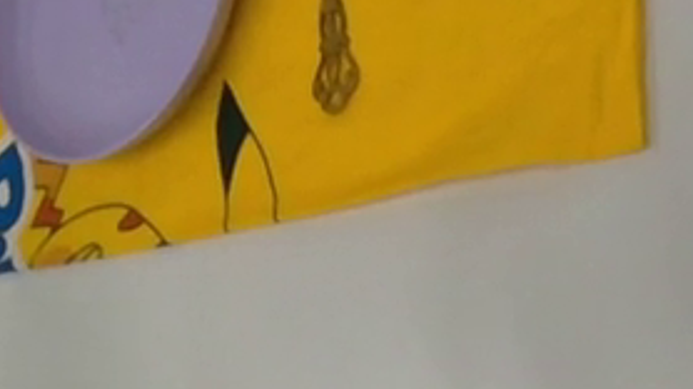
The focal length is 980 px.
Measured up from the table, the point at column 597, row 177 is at zero inches.
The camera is fourteen inches above the table.
